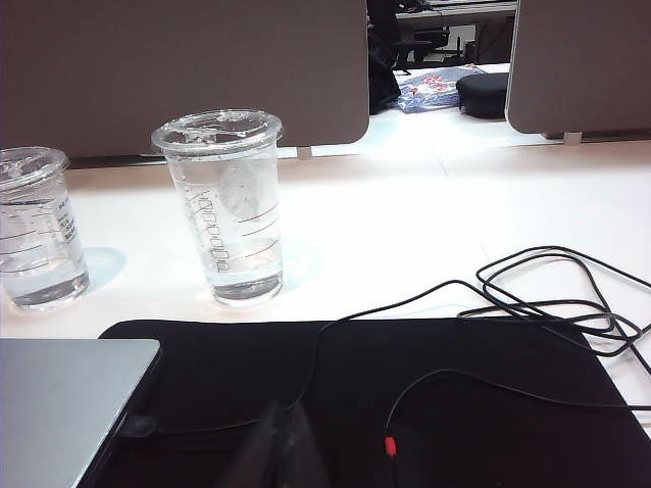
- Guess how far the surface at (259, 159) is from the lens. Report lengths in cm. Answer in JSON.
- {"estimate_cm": 33.9}
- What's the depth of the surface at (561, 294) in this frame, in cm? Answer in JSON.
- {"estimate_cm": 38.4}
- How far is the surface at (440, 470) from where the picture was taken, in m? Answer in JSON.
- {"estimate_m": 0.246}
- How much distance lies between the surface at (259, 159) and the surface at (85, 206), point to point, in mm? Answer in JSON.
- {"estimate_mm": 394}
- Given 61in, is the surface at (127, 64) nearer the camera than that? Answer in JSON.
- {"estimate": true}
